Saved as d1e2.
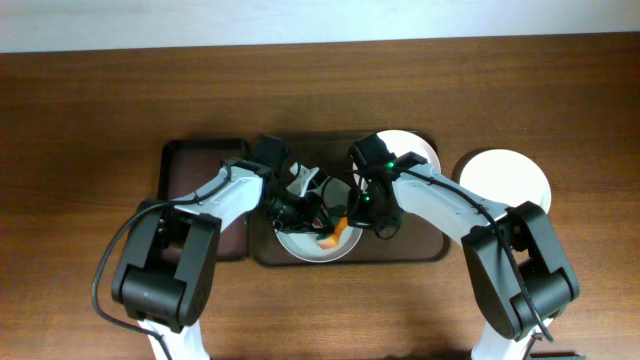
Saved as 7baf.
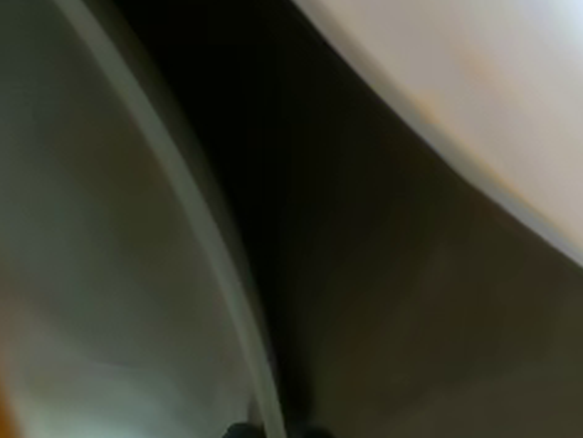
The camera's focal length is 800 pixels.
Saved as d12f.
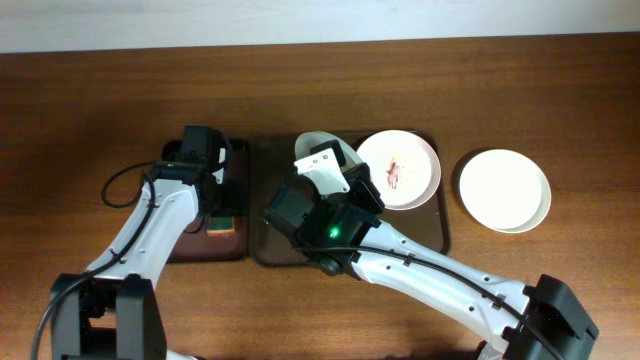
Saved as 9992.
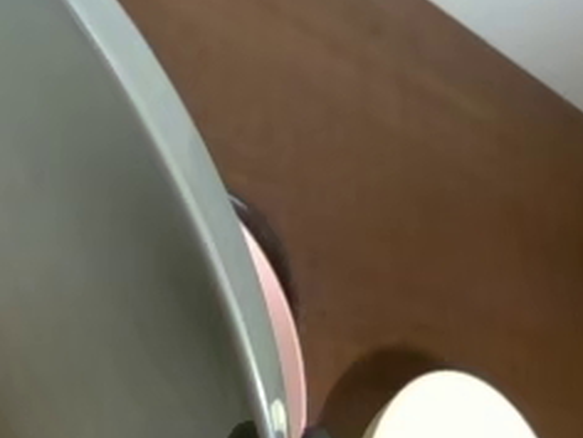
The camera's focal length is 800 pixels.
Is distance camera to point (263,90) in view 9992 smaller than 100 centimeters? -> Yes.
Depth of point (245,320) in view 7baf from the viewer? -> Around 9.0 centimeters.
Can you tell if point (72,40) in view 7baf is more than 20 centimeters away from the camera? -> No.
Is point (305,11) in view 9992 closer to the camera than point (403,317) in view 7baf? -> No.
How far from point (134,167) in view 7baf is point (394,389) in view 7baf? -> Around 4.0 centimeters.
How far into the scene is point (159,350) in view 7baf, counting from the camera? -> Around 9.4 centimeters.
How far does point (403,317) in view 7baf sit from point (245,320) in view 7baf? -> Around 1.8 centimeters.
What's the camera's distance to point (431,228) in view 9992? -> Around 53.3 centimeters.
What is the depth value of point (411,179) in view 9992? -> Around 53.8 centimeters.
